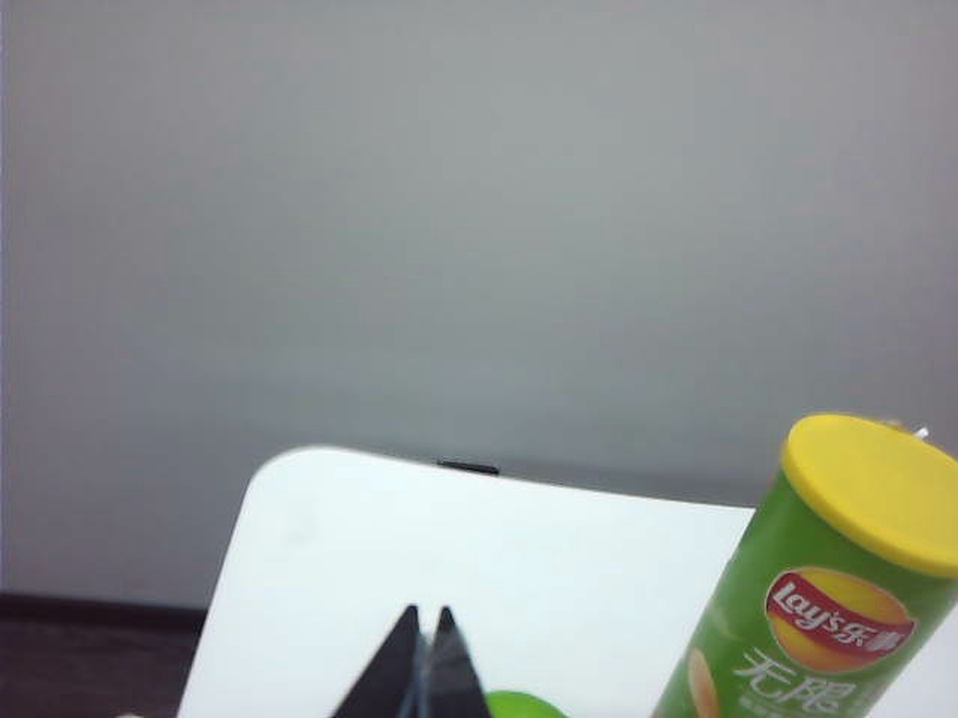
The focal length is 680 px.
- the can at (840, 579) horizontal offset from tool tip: 11.8 centimeters right
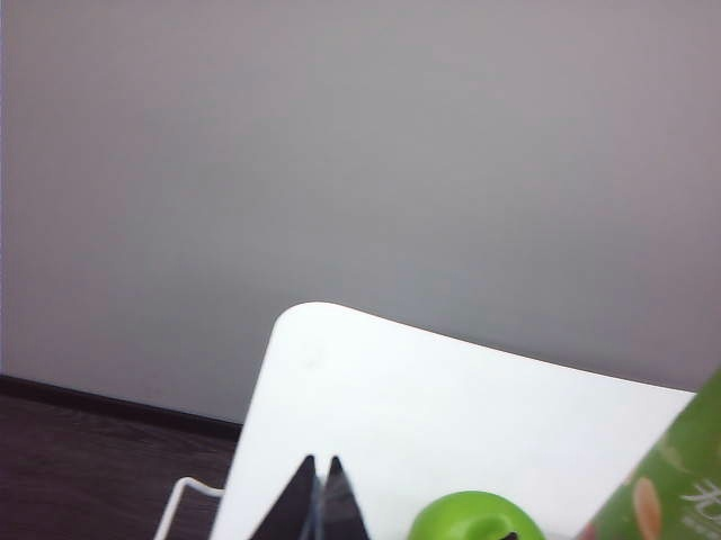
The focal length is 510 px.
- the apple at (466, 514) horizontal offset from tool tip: 5.9 centimeters right
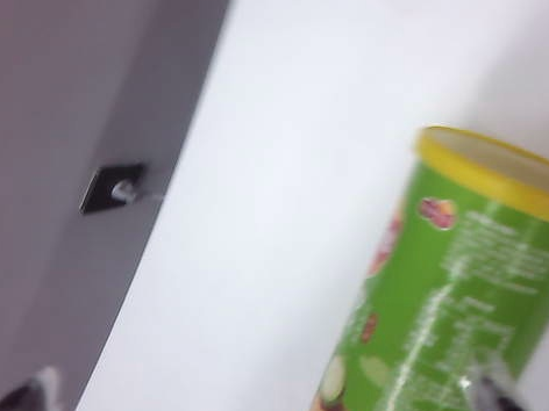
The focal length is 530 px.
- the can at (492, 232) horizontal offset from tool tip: 6.6 centimeters right
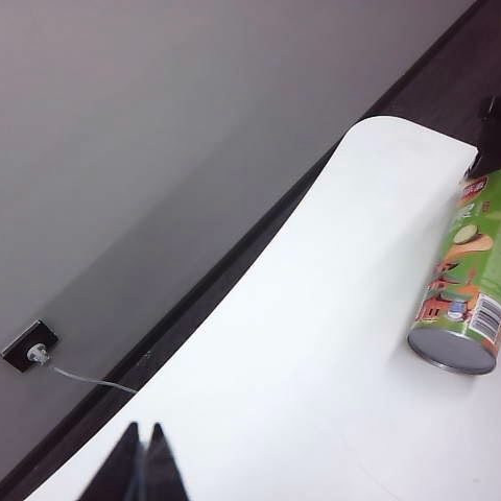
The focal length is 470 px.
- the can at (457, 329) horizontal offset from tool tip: 21.5 centimeters right
